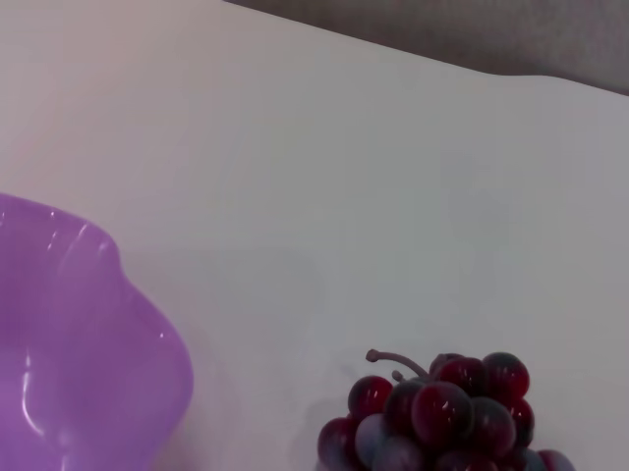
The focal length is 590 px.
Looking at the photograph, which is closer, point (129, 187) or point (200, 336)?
point (200, 336)

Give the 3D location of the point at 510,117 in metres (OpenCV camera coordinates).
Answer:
(0.135, -0.085, 0.426)

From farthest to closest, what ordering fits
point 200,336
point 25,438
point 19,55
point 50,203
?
point 19,55 → point 50,203 → point 200,336 → point 25,438

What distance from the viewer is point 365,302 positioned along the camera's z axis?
0.959ft

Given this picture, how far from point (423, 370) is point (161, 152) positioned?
8.04 inches

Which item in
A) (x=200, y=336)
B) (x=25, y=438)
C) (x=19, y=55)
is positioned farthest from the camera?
(x=19, y=55)

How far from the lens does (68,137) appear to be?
360 mm

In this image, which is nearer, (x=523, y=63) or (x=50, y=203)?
(x=50, y=203)

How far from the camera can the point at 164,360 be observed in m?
0.219

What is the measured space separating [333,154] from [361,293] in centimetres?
11.5

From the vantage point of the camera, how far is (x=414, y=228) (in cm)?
33.5

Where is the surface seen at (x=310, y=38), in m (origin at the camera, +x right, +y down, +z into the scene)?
(-0.009, -0.159, 0.478)

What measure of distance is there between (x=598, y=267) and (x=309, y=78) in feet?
0.777

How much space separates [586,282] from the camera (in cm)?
31.9

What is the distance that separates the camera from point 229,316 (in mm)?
278

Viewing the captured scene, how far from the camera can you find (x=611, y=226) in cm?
35.4

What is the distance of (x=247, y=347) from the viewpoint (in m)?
0.266

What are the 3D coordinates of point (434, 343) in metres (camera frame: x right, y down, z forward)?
(0.053, 0.050, 0.279)

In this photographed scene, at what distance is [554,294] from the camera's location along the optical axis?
310 millimetres

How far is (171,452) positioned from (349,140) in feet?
0.754

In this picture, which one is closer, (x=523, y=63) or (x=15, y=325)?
(x=15, y=325)

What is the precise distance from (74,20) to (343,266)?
316 millimetres
